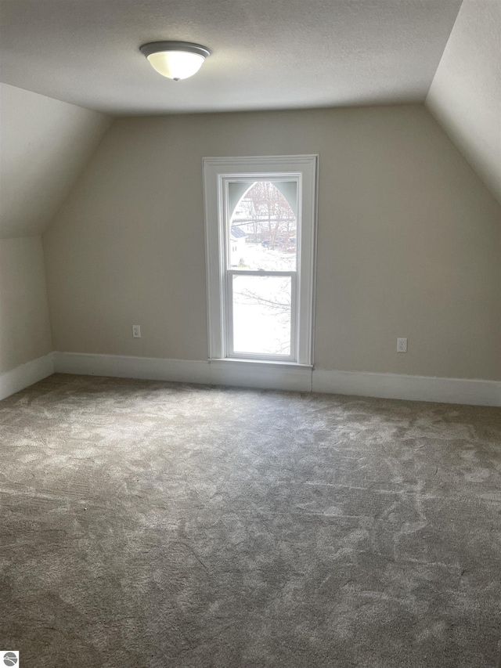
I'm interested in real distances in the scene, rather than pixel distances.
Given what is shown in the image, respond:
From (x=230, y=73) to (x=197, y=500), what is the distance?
2.29 m

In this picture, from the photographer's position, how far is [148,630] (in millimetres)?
1932

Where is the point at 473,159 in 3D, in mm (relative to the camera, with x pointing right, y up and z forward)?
(1459, 1144, 3393)

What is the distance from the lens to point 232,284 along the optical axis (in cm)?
436

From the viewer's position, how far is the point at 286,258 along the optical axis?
421cm

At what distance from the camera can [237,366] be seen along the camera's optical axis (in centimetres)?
441

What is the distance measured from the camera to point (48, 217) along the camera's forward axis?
175 inches

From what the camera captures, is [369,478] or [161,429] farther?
[161,429]

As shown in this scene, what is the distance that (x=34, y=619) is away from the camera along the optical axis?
199 centimetres

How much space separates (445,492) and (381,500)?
0.37 metres

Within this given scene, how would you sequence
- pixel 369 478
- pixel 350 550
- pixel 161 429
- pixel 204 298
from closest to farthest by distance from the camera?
pixel 350 550, pixel 369 478, pixel 161 429, pixel 204 298

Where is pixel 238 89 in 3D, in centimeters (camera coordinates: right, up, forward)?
(-7, 149, 316)

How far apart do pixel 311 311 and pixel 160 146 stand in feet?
5.85

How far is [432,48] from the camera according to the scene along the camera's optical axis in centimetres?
235

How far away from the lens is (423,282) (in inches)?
153

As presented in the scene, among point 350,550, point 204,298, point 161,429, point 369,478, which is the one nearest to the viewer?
point 350,550

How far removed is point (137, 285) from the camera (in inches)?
176

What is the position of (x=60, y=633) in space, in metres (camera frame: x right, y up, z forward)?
(-0.71, -1.11, 1.93)

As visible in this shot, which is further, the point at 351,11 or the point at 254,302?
the point at 254,302

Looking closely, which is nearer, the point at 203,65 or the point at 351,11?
the point at 351,11

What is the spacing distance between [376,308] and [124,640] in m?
2.89

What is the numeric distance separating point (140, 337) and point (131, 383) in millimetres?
413

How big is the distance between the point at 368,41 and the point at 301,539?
2.27 meters
